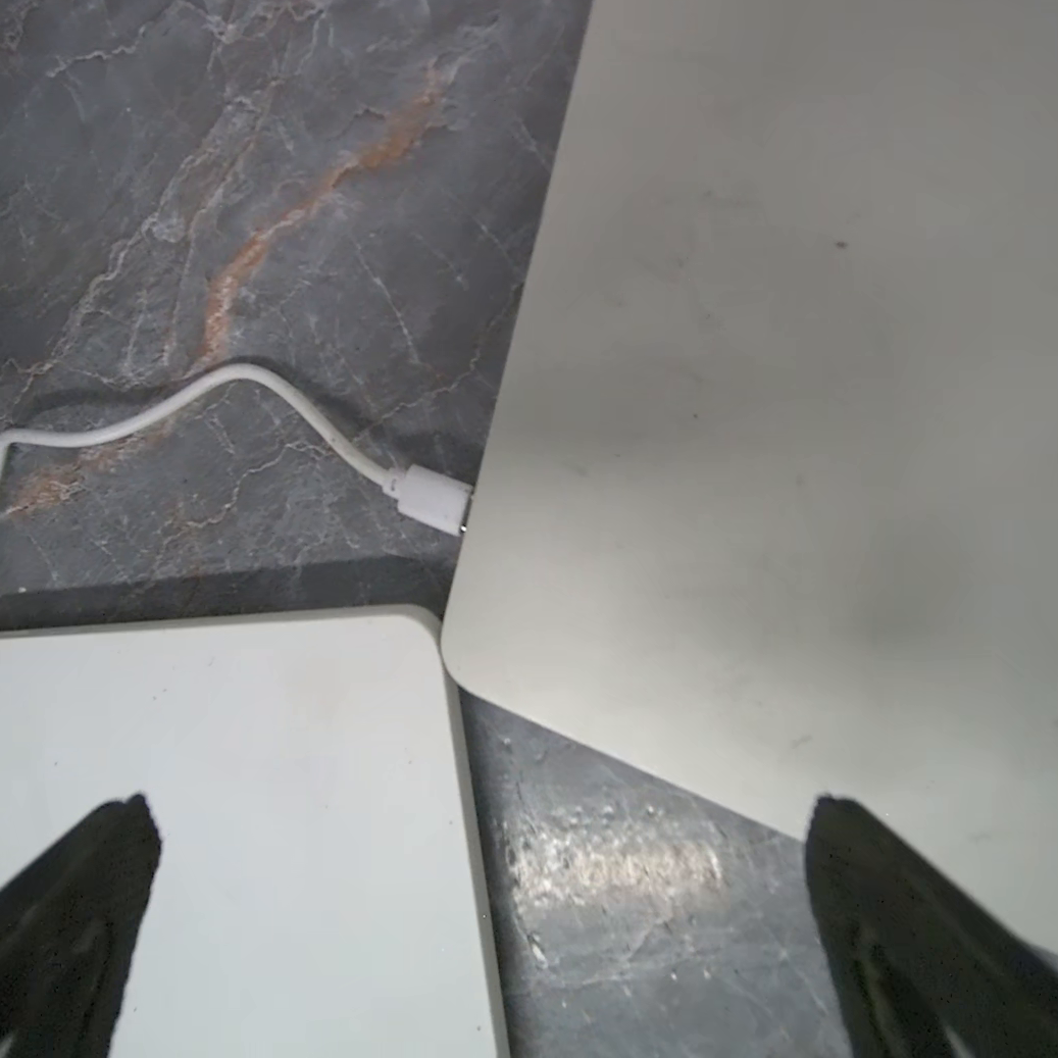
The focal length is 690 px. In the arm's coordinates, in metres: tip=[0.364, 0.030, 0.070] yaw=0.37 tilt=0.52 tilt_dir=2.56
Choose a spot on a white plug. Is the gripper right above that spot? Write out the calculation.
White plug: at (431, 494)
Spot straight below the gripper: (561, 697)
Offset right in the picture ~ -0.031 m
Offset up in the picture ~ 0.037 m
Picture right, in the arm's axes = (cos(yaw), sin(yaw)) = (cos(0.37), sin(0.37)) = (0.932, 0.362)
Picture up, in the arm's axes = (-sin(yaw), cos(yaw)) = (-0.362, 0.932)
Move = offset right * picture right + offset up * picture up = -0.031 * (0.932, 0.362) + 0.037 * (-0.362, 0.932) = (-0.042, 0.023) m
New position = tip + move = (0.364, 0.030) + (-0.042, 0.023) = (0.322, 0.053) m
Distance to move = sqrt((-0.042)**2 + 0.023**2) = 0.048 m
Lined up (within 0.02 m)? 0.048 >= 0.02, so no
